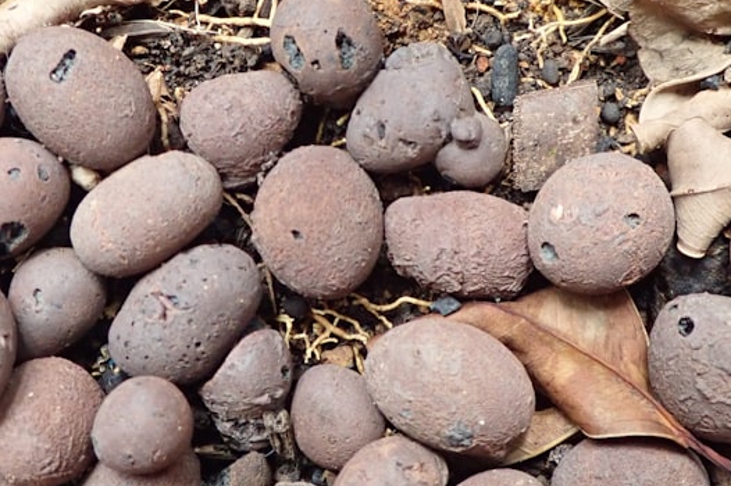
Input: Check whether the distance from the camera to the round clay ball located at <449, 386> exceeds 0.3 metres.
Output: Nope.
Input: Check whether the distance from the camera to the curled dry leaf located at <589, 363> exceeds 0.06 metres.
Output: Yep.
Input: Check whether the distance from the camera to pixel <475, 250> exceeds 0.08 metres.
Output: Yep.
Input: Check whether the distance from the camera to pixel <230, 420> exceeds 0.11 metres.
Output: Yep.
